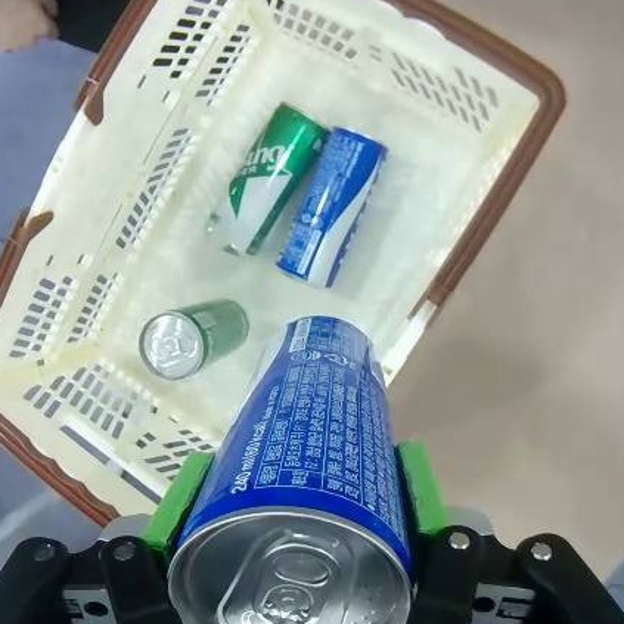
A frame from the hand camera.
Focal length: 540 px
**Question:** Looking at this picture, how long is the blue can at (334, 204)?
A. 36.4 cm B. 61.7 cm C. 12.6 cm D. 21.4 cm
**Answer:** C. 12.6 cm

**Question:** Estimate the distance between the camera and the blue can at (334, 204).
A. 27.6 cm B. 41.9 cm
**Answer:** B. 41.9 cm

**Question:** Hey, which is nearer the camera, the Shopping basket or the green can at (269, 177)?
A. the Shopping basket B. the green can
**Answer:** A. the Shopping basket

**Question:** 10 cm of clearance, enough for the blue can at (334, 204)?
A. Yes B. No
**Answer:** A. Yes

